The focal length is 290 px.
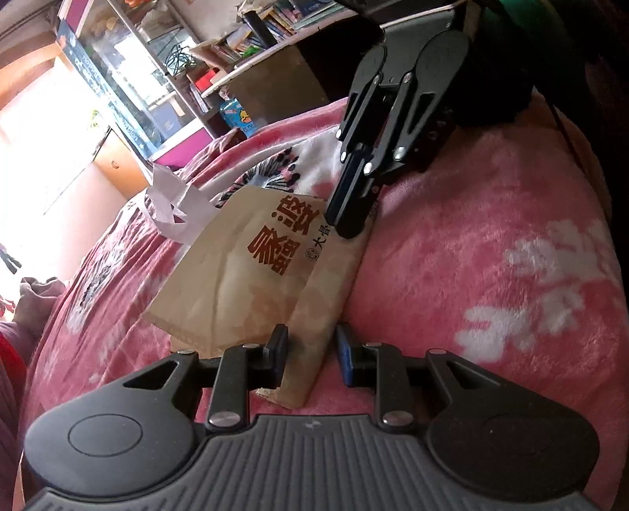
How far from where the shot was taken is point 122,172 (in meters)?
2.525

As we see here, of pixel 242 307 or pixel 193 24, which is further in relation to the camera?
pixel 193 24

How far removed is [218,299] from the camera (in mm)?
174

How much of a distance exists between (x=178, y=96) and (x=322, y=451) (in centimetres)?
193.6

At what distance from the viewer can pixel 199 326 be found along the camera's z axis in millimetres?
164

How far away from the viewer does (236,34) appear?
1.086m

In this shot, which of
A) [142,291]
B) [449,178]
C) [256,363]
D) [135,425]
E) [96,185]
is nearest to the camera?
[135,425]

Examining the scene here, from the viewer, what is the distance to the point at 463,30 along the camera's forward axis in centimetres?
11.3

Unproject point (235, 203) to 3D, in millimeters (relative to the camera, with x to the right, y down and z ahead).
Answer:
(-59, -45, 221)

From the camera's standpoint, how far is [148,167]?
6.521 ft

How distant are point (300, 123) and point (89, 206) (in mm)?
3356

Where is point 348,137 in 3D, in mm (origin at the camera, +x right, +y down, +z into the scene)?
(27, -89, 199)

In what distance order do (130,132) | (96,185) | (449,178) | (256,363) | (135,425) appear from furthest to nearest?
(96,185) > (130,132) > (449,178) > (256,363) > (135,425)

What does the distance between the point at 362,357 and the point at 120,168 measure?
327.2 cm

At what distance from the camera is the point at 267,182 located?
0.970 ft

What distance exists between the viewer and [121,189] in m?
2.797

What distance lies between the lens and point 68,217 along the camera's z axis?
2371mm

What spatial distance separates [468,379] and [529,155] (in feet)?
0.523

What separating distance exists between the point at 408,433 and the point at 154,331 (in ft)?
0.793

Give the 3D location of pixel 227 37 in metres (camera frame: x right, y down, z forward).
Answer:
(-0.427, -1.136, 1.131)

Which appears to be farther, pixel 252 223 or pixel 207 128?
pixel 207 128

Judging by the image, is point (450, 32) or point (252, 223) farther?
point (252, 223)

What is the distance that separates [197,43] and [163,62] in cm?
24.0
